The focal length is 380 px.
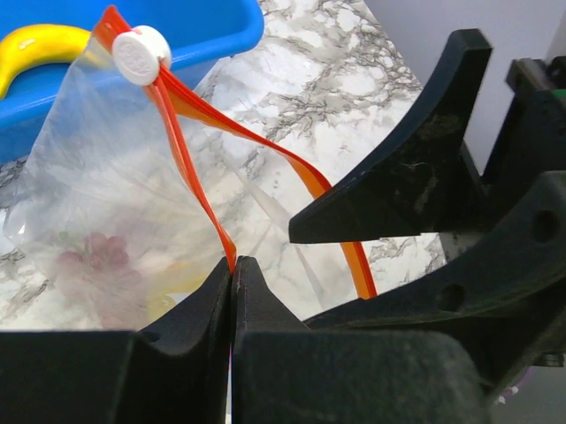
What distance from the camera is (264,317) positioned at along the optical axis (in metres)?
0.086

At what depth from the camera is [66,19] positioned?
399 millimetres

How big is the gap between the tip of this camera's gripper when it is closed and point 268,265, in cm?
28.8

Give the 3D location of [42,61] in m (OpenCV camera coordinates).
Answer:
(-0.232, -0.146, 0.352)

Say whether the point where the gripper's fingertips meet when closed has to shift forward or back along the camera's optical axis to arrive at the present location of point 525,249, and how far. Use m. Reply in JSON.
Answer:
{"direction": "back", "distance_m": 0.051}

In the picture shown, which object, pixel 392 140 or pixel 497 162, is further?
pixel 392 140

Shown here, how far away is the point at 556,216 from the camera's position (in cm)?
9.0

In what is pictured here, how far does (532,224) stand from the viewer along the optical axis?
0.096 metres

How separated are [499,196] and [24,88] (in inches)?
16.06

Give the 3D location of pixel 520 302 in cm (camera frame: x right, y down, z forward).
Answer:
(6.5, 2.5, 10.9)

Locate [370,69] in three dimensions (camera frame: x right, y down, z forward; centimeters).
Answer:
(14.2, -23.2, 63.6)

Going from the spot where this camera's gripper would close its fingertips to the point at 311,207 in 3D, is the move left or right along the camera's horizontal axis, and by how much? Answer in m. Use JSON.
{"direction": "right", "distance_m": 0.033}

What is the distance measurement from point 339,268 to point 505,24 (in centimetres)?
46.2

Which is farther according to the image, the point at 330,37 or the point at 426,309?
the point at 330,37

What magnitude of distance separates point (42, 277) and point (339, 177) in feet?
1.208

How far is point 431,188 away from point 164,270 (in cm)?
23.5

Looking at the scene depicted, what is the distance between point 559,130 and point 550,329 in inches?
2.15

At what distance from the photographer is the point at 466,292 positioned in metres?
0.111

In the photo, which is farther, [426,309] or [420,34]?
[420,34]

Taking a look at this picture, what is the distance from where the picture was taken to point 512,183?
0.136 m

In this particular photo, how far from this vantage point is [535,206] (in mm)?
96

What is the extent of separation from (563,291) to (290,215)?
376mm

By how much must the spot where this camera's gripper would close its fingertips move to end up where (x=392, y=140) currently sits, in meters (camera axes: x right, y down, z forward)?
(0.067, -0.053, 0.029)

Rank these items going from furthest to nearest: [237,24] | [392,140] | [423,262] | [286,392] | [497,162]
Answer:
1. [423,262]
2. [237,24]
3. [392,140]
4. [497,162]
5. [286,392]

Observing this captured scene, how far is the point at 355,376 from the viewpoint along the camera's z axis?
32 mm

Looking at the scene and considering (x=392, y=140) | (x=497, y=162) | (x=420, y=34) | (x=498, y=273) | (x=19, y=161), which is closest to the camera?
(x=498, y=273)

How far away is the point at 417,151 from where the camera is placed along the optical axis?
170 millimetres
